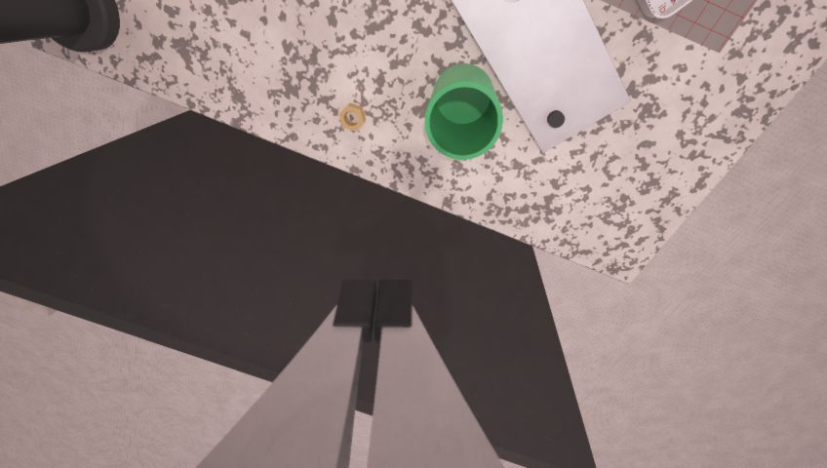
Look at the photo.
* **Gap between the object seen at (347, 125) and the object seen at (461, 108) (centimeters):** 8.0 centimetres
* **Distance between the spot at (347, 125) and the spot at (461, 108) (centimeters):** 13.0 centimetres
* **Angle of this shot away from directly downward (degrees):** 31 degrees
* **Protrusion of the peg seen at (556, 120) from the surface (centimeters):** 0.8 centimetres
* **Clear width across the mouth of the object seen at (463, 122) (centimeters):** 5.9 centimetres
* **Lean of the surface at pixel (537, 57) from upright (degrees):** 90 degrees
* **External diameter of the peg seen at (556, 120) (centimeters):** 1.7 centimetres
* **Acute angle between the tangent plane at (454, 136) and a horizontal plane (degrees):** 90 degrees
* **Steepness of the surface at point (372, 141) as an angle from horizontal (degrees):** 0 degrees
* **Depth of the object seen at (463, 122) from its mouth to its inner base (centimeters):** 10.7 centimetres
